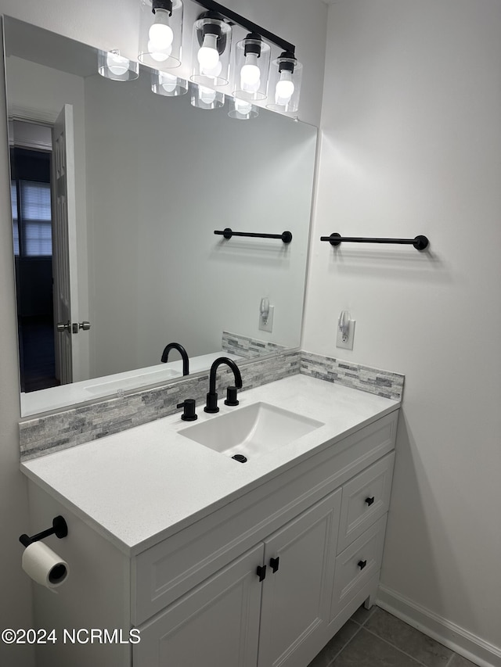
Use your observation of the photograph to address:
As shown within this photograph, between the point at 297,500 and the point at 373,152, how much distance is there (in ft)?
4.48

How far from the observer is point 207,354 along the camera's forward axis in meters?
1.86

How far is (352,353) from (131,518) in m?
1.28

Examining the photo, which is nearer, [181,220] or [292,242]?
[181,220]

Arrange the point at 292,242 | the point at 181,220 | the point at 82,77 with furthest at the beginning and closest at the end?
the point at 292,242 → the point at 181,220 → the point at 82,77

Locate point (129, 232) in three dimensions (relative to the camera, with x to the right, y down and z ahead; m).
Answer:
(-0.38, -0.32, 1.53)

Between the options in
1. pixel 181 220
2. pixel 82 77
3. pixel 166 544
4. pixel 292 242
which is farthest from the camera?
pixel 292 242

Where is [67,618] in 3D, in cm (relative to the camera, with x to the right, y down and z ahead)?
(-48, 76, 127)

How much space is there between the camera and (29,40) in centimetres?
117

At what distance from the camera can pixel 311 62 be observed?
1978 millimetres

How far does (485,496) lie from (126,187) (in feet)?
5.51

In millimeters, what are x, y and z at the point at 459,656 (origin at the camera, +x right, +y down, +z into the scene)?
(820, 1270, 1894)

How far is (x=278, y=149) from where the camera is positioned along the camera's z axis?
200 centimetres

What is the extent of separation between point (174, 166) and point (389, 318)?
1.02 metres

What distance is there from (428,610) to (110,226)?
1947mm

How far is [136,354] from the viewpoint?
160 centimetres

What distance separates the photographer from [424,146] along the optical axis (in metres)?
1.80

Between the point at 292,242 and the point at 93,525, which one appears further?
the point at 292,242

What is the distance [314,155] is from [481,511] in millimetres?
1587

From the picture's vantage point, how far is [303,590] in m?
1.57

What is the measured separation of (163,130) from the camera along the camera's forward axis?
1.58 metres

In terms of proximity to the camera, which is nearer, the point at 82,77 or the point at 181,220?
the point at 82,77

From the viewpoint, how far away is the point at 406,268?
6.20ft
